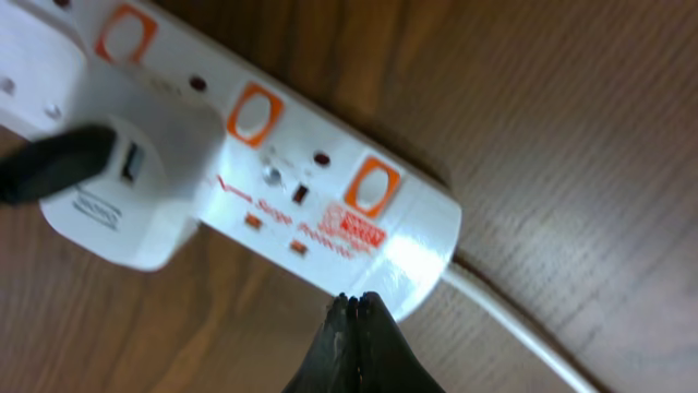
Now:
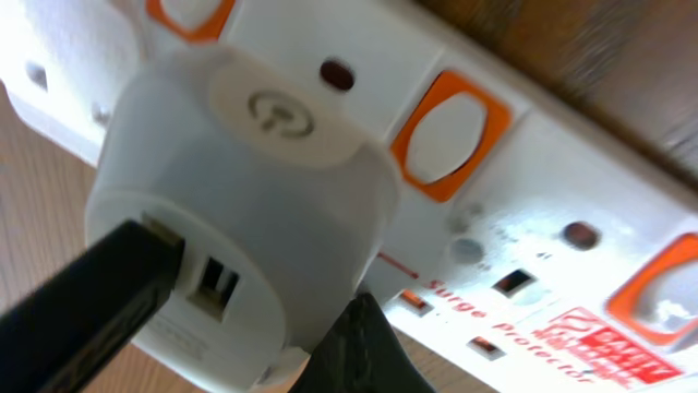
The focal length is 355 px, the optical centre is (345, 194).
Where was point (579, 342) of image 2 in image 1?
[340, 227]
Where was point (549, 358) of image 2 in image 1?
[330, 244]
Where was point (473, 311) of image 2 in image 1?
[285, 220]
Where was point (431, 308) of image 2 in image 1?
[262, 224]
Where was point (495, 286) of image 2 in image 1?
[293, 199]
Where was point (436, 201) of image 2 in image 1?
[252, 148]
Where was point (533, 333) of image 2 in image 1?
[317, 227]
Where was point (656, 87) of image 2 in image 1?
[355, 98]
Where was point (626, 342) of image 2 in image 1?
[358, 220]
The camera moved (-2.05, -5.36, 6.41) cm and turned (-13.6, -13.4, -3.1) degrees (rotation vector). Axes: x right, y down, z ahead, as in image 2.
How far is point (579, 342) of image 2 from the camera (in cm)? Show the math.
In image 1: (340, 227)
Lens distortion: small
Without the rotation = (340, 227) rotated by (13.6, 13.4, 3.1) degrees = (425, 144)
Parallax in y = 144 - 342 = -198 px
Pixels from centre = 144 - 194 = -50 px
Depth = (focal length * move down - pixels from centre * move ahead) / parallax = (355 * (-5.36) - (-50) * 6.41) / (-198) = (-1902.8 - (-320.5)) / (-198) = -1582.3 / (-198) = 8.0 cm
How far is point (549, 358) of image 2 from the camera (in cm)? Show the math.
In image 1: (330, 244)
Lens distortion: small
Without the rotation = (330, 244) rotated by (13.6, 13.4, 3.1) degrees = (414, 160)
Parallax in y = 160 - 358 = -198 px
Pixels from centre = 160 - 194 = -34 px
Depth = (focal length * move down - pixels from centre * move ahead) / parallax = (355 * (-5.36) - (-34) * 6.41) / (-198) = (-1902.8 - (-217.94)) / (-198) = -1684.86 / (-198) = 8.5 cm
